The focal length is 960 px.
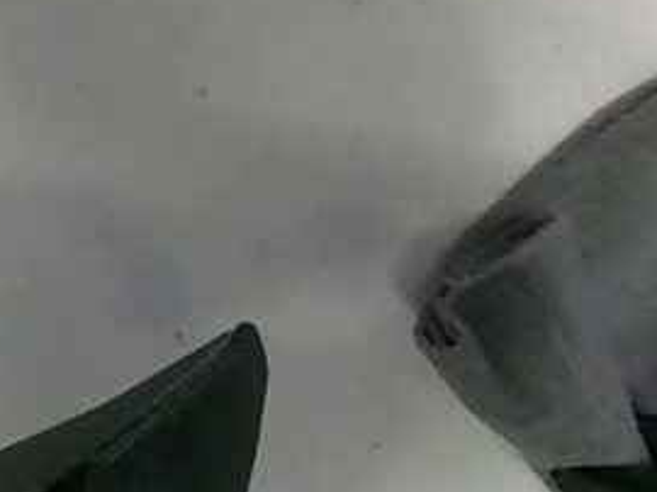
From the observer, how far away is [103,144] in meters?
0.18

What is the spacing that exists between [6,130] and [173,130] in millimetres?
29

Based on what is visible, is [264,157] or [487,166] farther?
[487,166]

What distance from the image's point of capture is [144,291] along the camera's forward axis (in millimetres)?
197

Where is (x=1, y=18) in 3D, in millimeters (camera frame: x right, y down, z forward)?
(-53, -38, 169)

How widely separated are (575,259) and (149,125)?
0.336 ft

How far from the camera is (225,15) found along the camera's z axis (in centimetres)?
18.4

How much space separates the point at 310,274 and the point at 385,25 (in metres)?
0.06

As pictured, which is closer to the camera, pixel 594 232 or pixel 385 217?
pixel 385 217

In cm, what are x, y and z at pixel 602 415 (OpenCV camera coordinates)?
(6.4, 4.0, 21.6)

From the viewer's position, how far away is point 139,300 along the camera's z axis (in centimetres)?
19.8

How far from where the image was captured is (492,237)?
226mm

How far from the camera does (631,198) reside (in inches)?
9.38

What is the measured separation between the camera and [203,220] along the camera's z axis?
0.647ft

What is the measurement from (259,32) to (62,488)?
4.58 inches

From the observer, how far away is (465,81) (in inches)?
8.33

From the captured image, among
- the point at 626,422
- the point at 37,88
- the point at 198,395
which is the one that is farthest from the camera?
the point at 626,422
